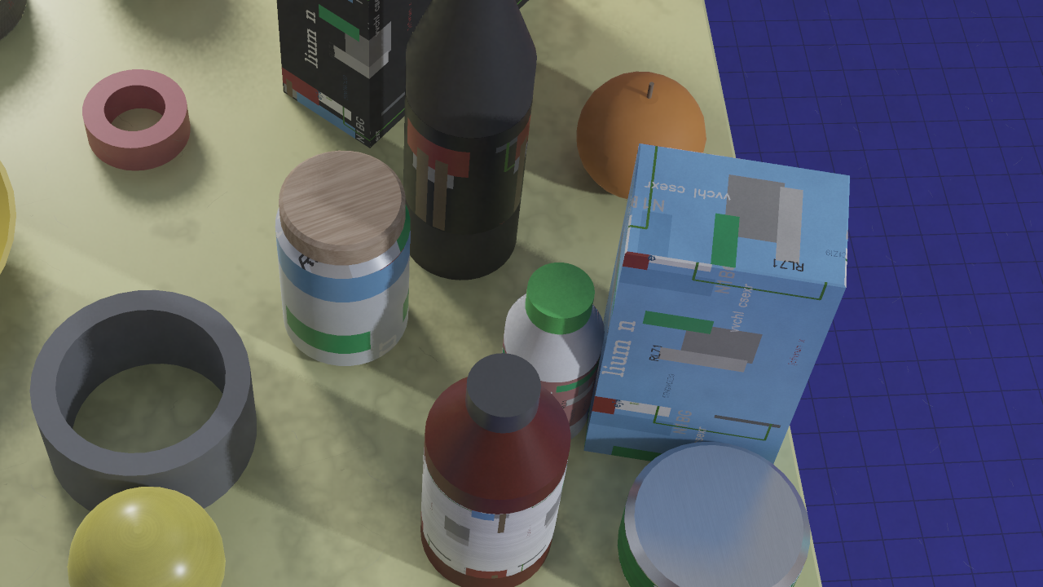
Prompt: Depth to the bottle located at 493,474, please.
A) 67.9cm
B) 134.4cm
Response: A

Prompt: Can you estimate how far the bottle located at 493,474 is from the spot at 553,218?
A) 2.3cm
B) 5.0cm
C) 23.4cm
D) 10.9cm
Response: C

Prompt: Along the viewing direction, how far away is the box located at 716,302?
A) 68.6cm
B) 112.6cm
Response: A

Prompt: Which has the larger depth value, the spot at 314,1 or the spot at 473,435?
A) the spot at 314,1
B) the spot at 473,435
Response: A

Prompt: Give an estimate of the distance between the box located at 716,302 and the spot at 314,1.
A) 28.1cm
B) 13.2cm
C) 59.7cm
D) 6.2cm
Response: A

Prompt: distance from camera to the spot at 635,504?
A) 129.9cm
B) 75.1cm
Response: B

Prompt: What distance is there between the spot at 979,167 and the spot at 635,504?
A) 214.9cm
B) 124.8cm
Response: B

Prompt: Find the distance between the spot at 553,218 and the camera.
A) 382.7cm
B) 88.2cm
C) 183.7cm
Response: B

